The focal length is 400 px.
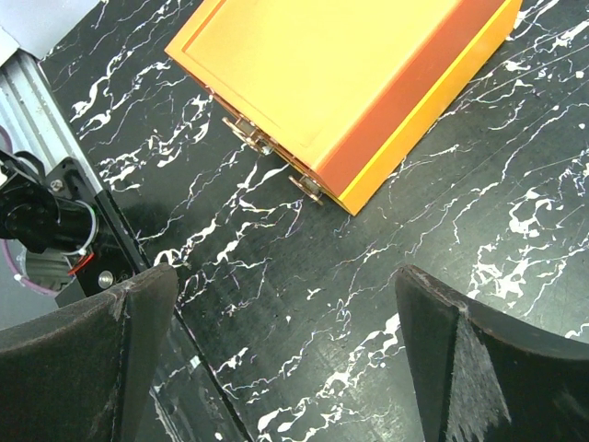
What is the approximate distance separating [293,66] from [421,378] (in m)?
0.22

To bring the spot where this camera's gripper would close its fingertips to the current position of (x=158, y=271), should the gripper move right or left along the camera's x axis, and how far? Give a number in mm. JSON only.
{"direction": "left", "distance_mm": 42}

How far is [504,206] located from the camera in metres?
0.35

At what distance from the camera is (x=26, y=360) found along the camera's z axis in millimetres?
70

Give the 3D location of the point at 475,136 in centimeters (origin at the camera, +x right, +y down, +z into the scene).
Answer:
(16.8, -7.8, 36.6)

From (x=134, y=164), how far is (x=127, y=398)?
1.379ft

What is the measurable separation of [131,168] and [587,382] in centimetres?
50.4

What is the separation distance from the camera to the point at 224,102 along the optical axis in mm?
312

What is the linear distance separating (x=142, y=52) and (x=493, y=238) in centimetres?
47.1

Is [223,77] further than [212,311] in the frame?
No

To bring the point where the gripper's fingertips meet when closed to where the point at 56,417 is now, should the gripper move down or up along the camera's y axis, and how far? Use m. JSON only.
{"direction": "down", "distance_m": 0.020}

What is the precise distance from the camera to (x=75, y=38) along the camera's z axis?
0.56 meters

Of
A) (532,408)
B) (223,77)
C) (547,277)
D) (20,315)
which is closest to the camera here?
(532,408)

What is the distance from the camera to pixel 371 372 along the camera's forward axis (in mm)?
356

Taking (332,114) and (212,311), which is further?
(212,311)

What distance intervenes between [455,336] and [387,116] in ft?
0.71

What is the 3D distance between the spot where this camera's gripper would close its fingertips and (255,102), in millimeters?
162

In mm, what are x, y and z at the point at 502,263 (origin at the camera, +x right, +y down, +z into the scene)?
(180, 37, 339)

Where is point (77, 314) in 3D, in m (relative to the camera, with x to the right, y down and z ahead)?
(-0.051, 0.022, 0.095)

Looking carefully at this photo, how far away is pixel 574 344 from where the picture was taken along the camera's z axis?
0.242 feet

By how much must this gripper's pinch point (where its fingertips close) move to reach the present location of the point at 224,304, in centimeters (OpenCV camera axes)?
(-6.9, 6.7, 26.5)

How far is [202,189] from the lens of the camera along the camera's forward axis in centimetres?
44.9

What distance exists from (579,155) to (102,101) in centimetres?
53.9

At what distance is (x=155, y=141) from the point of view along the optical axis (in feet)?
1.58

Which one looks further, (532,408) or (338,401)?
(338,401)

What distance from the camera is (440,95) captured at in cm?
33.6

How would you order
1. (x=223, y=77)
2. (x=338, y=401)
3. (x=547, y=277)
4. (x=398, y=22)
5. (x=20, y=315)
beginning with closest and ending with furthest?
(x=398, y=22) → (x=223, y=77) → (x=547, y=277) → (x=338, y=401) → (x=20, y=315)
